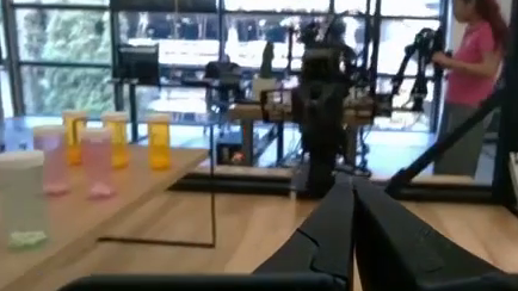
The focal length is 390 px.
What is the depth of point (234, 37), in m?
4.086
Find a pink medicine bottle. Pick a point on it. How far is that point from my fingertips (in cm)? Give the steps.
Where the fingertips would meet: pixel (350, 198), depth ~ 11.0 cm
Pink medicine bottle: pixel (97, 135), depth ~ 33.0 cm
Forward = object depth - fingertip depth = 33.0 - 11.0 = 22.0 cm
Right of the fingertips ~ -19.6 cm
Down from the fingertips ~ -1.6 cm
Total distance = sqrt(forward**2 + right**2 + down**2) = sqrt(22.0**2 + (-19.6)**2 + (-1.6)**2) = 29.5 cm
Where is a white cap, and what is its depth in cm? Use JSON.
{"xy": [28, 159], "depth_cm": 24.8}
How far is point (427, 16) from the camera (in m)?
3.951
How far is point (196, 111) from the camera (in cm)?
414.4
